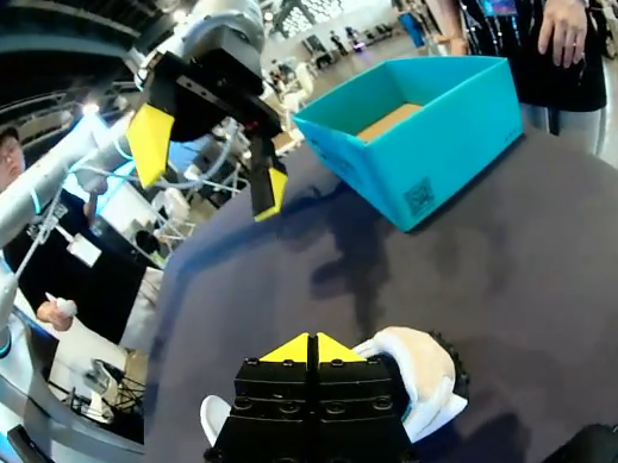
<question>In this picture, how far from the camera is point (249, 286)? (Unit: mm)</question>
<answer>The camera is 442 millimetres from point (249, 286).</answer>
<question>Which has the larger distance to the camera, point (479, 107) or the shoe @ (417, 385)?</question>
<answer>I think point (479, 107).</answer>
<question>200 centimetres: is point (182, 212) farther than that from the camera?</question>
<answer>Yes.</answer>
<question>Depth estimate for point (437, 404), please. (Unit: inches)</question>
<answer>The camera is 4.2 inches from point (437, 404).</answer>
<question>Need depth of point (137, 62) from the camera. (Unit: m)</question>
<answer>Depth: 3.872 metres.</answer>
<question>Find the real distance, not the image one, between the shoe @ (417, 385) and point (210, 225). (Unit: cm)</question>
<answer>Best guess: 80.5 centimetres.</answer>
